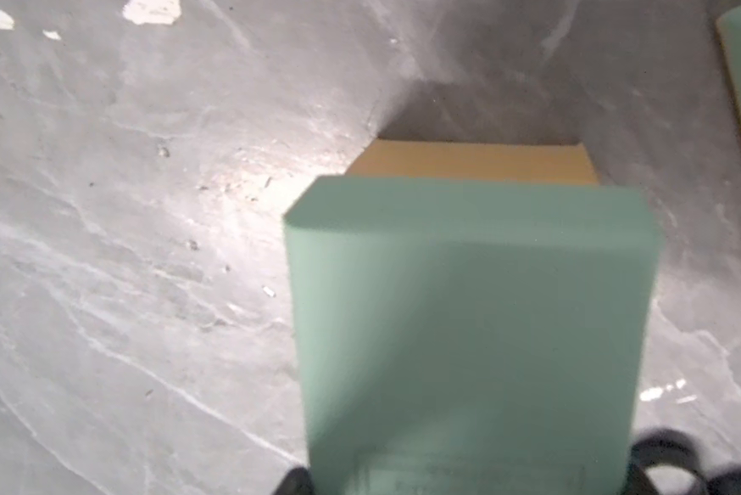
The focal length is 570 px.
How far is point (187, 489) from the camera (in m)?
0.171
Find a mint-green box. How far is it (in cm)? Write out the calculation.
Pixel: (425, 349)
Opposite edges: (303, 403), (629, 434)
Size in the image = √((629 − 303)² + (434 − 403)²) = 327 px
Actual size ≈ 4.6 cm
Depth = focal length × actual size ÷ size in the image = 570 × 4.6 ÷ 327 = 8.0 cm
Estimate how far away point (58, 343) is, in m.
0.158
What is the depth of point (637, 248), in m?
0.073
